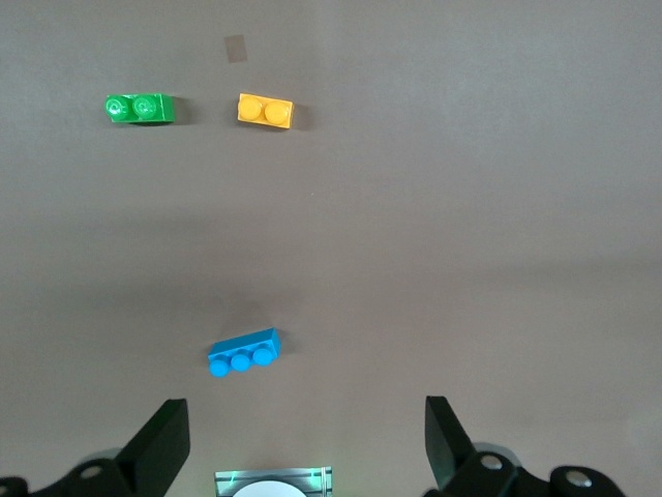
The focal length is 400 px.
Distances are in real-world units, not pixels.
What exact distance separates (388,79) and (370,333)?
35.8 centimetres

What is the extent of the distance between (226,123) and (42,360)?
1.474 ft

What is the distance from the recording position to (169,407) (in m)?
0.145

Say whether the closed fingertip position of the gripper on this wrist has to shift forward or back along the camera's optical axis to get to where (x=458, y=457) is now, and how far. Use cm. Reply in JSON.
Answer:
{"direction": "back", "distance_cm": 5.1}

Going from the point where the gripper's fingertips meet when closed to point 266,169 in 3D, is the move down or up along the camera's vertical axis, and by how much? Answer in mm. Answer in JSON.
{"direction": "up", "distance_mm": 174}

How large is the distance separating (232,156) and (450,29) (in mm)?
320

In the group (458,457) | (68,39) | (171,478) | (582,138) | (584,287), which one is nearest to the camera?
(458,457)

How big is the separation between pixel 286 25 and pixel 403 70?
0.156 meters

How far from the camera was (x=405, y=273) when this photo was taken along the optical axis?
1.911 ft

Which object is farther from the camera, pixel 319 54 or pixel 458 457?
pixel 319 54

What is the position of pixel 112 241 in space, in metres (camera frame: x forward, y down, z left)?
(0.551, -0.016, 0.307)

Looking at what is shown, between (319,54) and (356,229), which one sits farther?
(356,229)

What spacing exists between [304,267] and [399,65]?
295mm

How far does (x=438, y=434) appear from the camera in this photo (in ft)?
0.430

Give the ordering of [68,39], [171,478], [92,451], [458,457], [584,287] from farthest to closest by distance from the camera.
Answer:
[92,451]
[584,287]
[68,39]
[171,478]
[458,457]

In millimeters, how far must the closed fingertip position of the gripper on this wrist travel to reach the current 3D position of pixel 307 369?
470

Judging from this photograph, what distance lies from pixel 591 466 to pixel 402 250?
1.747 feet

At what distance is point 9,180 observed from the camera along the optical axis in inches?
20.53

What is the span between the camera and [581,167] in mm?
550

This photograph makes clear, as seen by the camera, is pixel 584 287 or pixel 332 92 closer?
pixel 332 92

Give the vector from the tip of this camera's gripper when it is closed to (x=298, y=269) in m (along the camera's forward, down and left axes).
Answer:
(0.409, -0.038, 0.041)

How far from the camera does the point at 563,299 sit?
60.4 centimetres

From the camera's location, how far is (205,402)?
2.058 ft

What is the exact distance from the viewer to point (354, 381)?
0.628 m

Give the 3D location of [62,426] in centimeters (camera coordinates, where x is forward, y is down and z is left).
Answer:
(62.8, 27.3, 42.9)

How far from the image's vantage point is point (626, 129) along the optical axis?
1.767 feet

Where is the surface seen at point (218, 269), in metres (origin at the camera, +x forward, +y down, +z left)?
(0.569, 0.024, 0.164)
